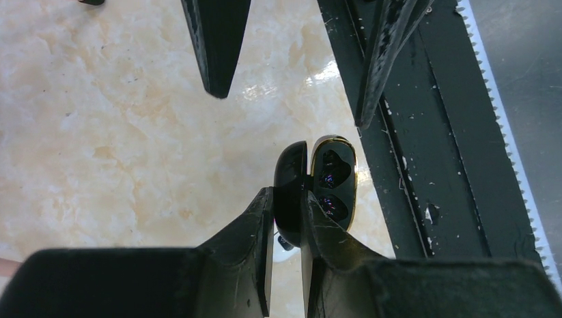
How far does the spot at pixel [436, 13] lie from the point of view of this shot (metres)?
0.33
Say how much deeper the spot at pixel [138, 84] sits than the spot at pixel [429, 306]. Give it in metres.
0.30
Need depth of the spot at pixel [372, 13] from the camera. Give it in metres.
0.33
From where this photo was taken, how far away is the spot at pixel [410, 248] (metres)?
0.33
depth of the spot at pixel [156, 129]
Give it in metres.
0.33
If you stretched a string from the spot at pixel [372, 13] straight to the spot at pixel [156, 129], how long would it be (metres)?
0.28
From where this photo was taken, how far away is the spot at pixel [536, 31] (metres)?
0.33
